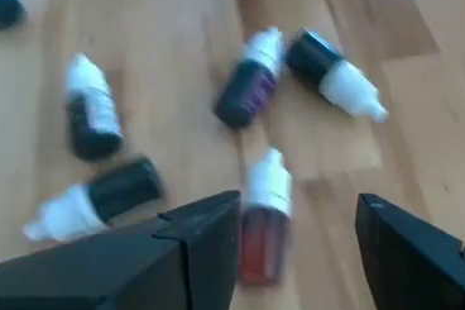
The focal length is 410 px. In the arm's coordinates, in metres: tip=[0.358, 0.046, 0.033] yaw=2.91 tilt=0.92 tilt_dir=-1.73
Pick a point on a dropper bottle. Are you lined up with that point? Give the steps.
Dropper bottle: at (321, 67)
Going straight down, the gripper lands at: (306, 256)
Offset right in the picture ≈ 0.010 m
Offset up in the picture ≈ 0.072 m
Picture right, in the arm's axes = (cos(yaw), sin(yaw)) = (cos(2.91), sin(2.91)) = (-0.973, 0.230)
Picture up, in the arm's axes = (-sin(yaw), cos(yaw)) = (-0.230, -0.973)
Move = offset right * picture right + offset up * picture up = 0.010 * (-0.973, 0.230) + 0.072 * (-0.230, -0.973) = (-0.026, -0.068) m
Goal = tip + move = (0.358, 0.046) + (-0.026, -0.068) = (0.332, -0.022) m
Length of the move = sqrt((-0.026)^2 + (-0.068)^2) = 0.073 m
Lined up (within 0.02 m)? 0.073 >= 0.02, so no
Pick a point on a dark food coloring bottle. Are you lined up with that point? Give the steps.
Dark food coloring bottle: at (248, 93)
Going straight down, the gripper lands at: (306, 256)
Offset right in the picture ≈ -0.020 m
Offset up in the picture ≈ 0.059 m
Picture right, in the arm's axes = (cos(yaw), sin(yaw)) = (cos(2.91), sin(2.91)) = (-0.973, 0.230)
Picture up, in the arm's axes = (-sin(yaw), cos(yaw)) = (-0.230, -0.973)
Move = offset right * picture right + offset up * picture up = -0.020 * (-0.973, 0.230) + 0.059 * (-0.230, -0.973) = (0.006, -0.062) m
Goal = tip + move = (0.358, 0.046) + (0.006, -0.062) = (0.364, -0.016) m
Length of the move = sqrt(0.006^2 + (-0.062)^2) = 0.062 m
Lined up (within 0.02 m)? 0.062 >= 0.02, so no
